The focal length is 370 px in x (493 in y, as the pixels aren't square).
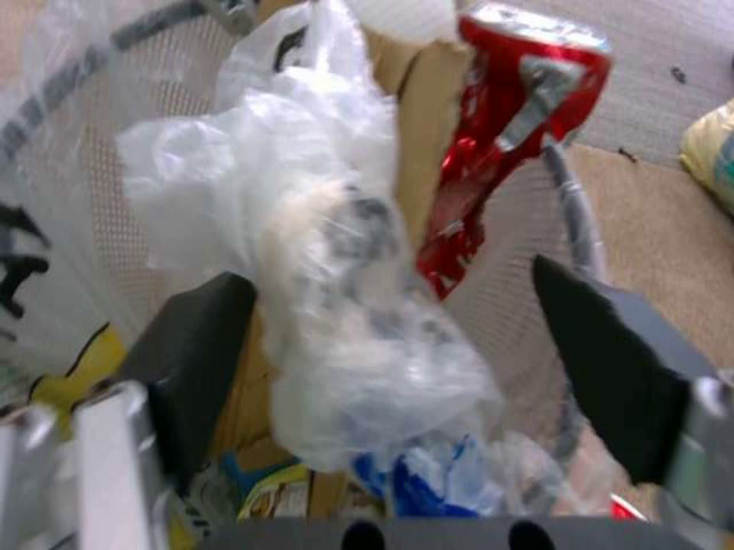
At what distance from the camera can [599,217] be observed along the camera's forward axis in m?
0.67

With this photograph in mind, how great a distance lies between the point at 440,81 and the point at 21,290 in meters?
0.17

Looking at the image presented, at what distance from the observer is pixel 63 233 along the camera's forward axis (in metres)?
0.15

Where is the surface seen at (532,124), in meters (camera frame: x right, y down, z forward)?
(0.056, -0.039, 0.125)

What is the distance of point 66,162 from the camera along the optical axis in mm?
153

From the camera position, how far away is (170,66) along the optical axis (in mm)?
177

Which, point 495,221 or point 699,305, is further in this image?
point 699,305

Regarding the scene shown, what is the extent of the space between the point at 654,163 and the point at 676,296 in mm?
306

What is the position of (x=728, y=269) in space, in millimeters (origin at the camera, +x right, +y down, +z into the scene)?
(691, -9, 698)

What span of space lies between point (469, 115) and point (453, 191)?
0.02 m

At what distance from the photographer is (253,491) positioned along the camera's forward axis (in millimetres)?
232

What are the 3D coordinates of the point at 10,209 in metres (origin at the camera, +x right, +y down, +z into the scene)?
(-0.131, -0.018, 0.134)

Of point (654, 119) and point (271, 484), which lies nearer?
point (271, 484)

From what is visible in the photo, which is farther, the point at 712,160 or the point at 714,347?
the point at 712,160

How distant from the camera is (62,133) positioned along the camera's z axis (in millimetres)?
152

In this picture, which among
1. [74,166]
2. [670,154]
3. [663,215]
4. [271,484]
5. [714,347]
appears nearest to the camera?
[74,166]

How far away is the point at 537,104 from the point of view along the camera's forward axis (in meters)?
0.12

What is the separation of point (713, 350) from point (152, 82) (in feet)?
2.61

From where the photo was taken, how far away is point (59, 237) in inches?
5.90

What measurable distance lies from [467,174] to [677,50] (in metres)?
1.51

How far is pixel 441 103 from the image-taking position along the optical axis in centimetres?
12.0

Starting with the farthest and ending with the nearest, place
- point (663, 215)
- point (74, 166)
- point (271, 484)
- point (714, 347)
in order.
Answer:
point (663, 215)
point (714, 347)
point (271, 484)
point (74, 166)

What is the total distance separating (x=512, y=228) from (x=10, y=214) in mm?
195
